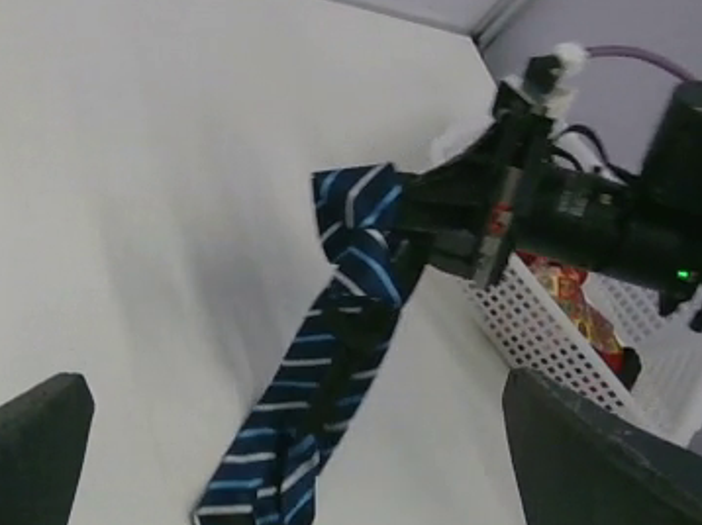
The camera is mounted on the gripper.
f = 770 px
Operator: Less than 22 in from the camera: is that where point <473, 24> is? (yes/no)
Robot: No
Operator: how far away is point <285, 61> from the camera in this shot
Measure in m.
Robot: About 0.806 m
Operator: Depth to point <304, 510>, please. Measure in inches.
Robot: About 20.8 in
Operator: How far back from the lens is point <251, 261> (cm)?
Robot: About 63.5 cm
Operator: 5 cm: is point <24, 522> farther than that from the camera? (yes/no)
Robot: Yes
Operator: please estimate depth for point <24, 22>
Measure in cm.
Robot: About 63.0 cm
